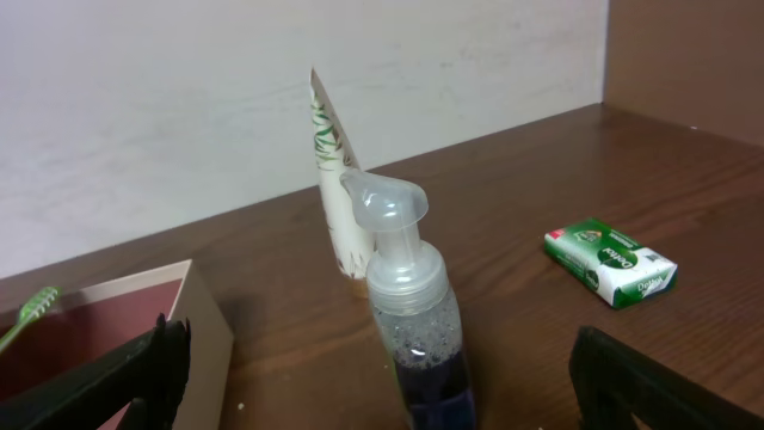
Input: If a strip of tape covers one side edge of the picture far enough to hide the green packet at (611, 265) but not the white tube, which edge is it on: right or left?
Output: right
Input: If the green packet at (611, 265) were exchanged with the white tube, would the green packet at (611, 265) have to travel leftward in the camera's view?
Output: yes
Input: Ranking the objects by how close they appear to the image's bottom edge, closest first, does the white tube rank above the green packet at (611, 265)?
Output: no
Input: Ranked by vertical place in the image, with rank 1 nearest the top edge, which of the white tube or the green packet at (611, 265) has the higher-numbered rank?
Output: the green packet
